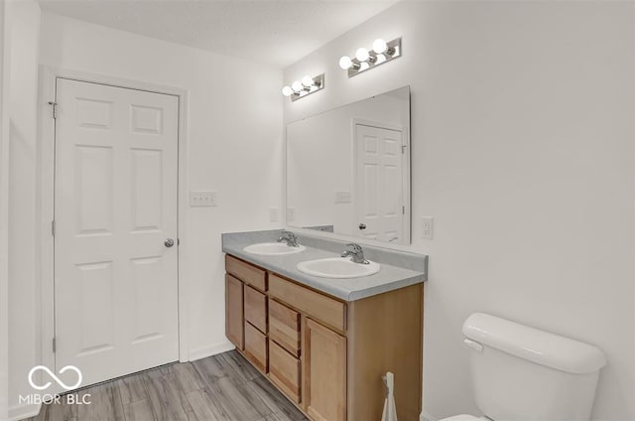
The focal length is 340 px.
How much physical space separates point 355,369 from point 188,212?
5.35 feet

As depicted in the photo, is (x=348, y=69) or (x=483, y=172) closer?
(x=483, y=172)

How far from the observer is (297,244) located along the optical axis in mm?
2621

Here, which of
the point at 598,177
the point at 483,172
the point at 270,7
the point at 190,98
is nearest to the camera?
the point at 598,177

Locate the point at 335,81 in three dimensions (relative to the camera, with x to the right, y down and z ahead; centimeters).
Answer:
(13, -89, 234)

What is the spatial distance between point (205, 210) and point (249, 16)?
135 cm

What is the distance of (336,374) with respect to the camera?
1.56m

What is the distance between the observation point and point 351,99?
87.2 inches

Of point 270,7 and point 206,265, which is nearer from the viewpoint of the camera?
point 270,7

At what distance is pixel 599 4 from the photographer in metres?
1.16

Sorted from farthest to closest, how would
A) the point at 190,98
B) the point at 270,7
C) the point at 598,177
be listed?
the point at 190,98 → the point at 270,7 → the point at 598,177

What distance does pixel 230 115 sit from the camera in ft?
8.71

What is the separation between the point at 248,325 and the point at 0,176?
5.18 ft

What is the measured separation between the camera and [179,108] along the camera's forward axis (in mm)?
2451

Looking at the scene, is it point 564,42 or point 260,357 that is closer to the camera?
point 564,42

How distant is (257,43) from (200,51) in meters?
0.45

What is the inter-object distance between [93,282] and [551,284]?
2.51 meters

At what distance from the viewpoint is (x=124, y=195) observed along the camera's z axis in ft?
7.45

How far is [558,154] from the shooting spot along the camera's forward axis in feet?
4.19

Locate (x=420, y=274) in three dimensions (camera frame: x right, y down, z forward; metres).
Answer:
(0.53, 0.33, 1.75)

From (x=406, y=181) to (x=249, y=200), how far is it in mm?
1380

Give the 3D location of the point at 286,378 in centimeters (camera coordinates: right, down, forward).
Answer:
(-18, 95, 192)

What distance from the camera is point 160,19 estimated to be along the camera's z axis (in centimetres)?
208
